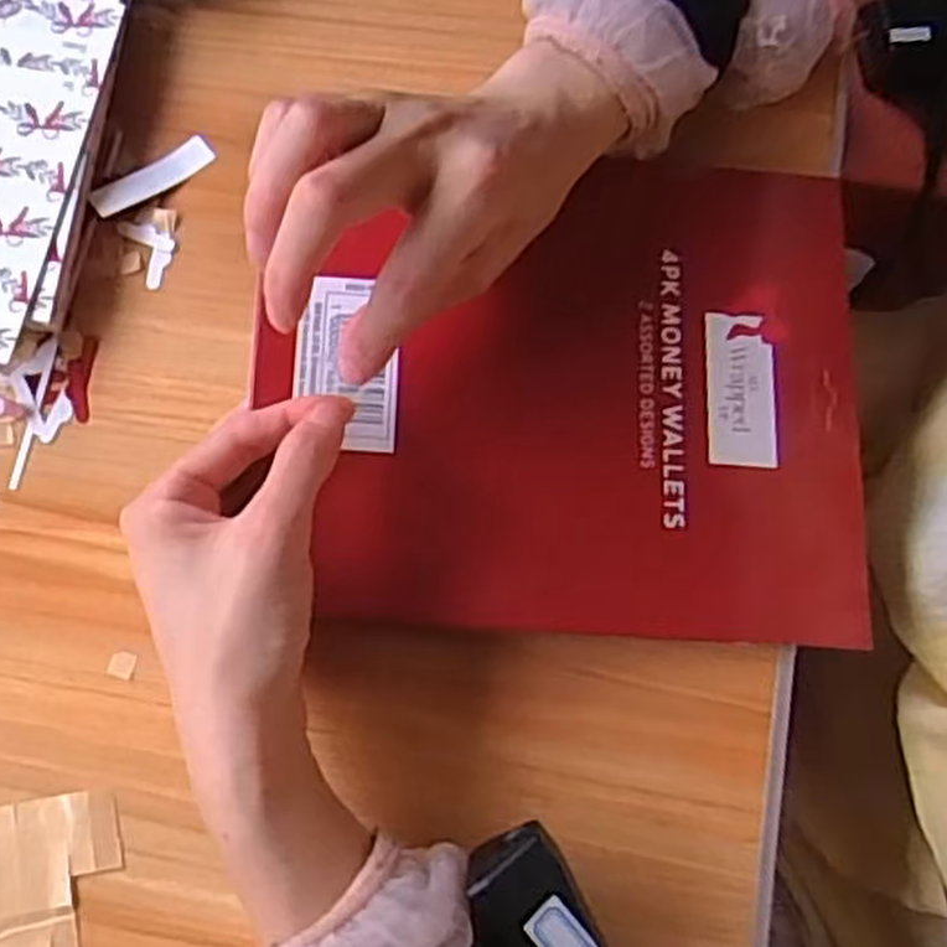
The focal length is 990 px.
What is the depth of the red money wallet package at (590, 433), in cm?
38.6
